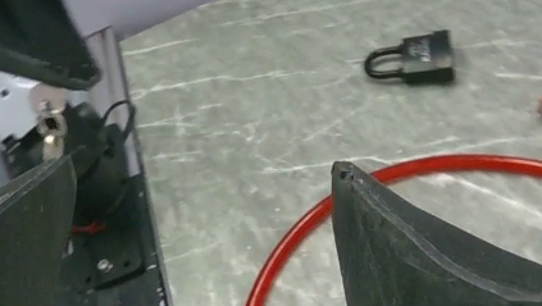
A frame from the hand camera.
depth order the spot at pixel (164, 7) vs the spot at pixel (76, 109) - farther ... the spot at pixel (164, 7)
the spot at pixel (147, 283) camera distance ... 51.5 centimetres
the spot at pixel (534, 53) depth (from camera) ... 56.2 centimetres
the spot at pixel (260, 217) depth from viewpoint ... 52.9 centimetres
the spot at pixel (522, 54) z distance from camera ... 56.4 centimetres
